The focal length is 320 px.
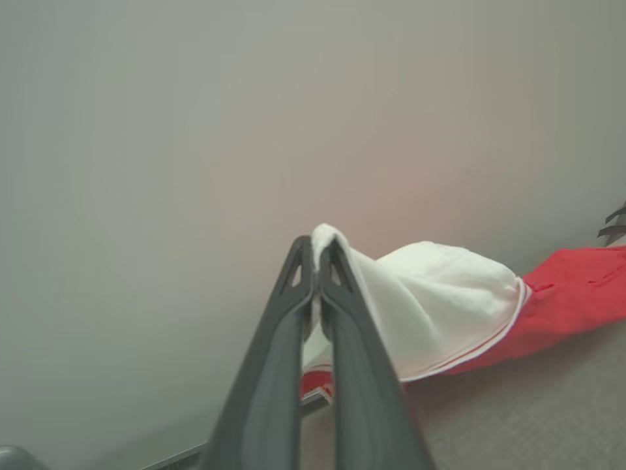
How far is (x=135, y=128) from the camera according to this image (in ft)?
0.877

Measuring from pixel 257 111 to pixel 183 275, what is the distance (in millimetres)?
198

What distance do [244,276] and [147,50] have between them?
24.9cm

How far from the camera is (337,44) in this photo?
286 millimetres

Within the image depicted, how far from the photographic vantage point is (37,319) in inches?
12.88

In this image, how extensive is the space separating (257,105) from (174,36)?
0.085m

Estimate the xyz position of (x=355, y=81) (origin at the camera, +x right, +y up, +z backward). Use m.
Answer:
(0.042, 0.151, -0.309)

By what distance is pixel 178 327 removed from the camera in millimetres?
392

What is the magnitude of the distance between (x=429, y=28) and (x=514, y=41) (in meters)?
0.117

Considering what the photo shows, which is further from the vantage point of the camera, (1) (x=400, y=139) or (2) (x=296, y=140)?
(1) (x=400, y=139)

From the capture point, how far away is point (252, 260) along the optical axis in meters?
0.377

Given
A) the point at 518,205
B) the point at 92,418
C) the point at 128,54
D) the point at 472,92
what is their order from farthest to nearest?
the point at 518,205, the point at 92,418, the point at 472,92, the point at 128,54

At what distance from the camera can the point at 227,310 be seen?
15.86 inches

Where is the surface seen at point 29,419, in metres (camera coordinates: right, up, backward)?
(-0.368, -0.240, -0.389)

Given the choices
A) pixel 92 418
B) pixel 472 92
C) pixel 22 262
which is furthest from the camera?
pixel 92 418

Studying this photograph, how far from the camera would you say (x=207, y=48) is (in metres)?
0.254

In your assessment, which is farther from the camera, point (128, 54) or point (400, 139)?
point (400, 139)

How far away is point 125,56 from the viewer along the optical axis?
0.239m

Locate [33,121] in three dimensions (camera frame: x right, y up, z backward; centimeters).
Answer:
(-22.6, 9.1, -23.9)

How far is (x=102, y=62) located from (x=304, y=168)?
0.650ft

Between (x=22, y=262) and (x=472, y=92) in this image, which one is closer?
(x=22, y=262)

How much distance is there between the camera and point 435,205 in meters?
0.430

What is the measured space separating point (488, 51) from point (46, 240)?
19.43 inches
